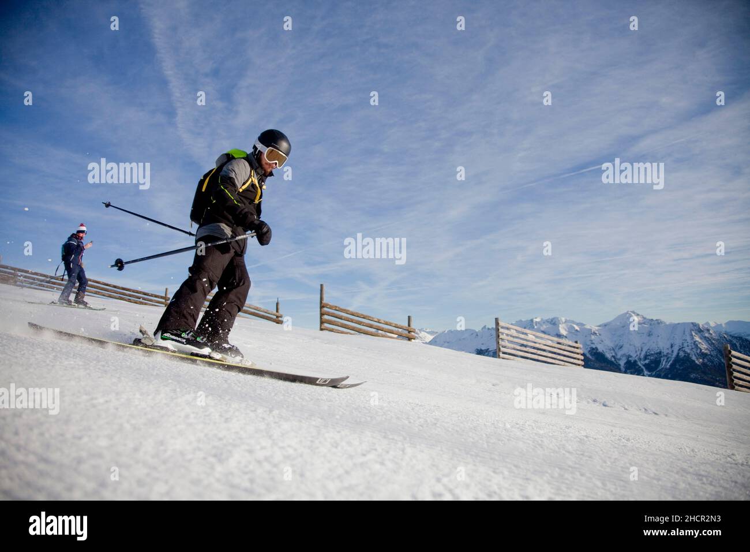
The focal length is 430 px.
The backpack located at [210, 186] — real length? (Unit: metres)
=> about 0.60 metres
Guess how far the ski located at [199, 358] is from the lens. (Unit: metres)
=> about 2.79 metres
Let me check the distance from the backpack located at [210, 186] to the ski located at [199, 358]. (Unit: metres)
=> about 1.23 metres
